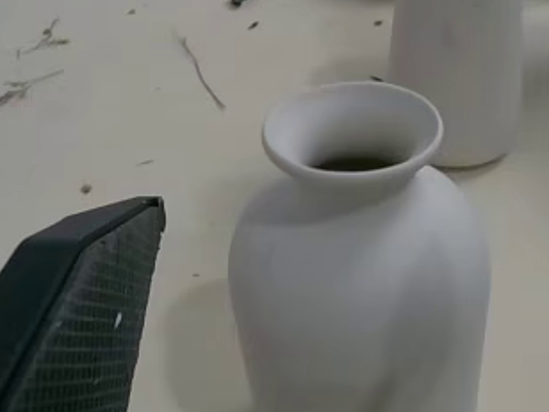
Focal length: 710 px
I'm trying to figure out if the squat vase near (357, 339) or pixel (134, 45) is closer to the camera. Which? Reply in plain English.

Closer: the squat vase near (357, 339)

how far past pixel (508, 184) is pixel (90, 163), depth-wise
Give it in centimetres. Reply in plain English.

Something like 5.4 cm.

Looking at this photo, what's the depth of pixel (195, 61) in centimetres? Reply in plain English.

Estimated at 49.9 cm.

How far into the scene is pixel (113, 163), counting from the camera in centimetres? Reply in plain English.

Around 40.2 cm.

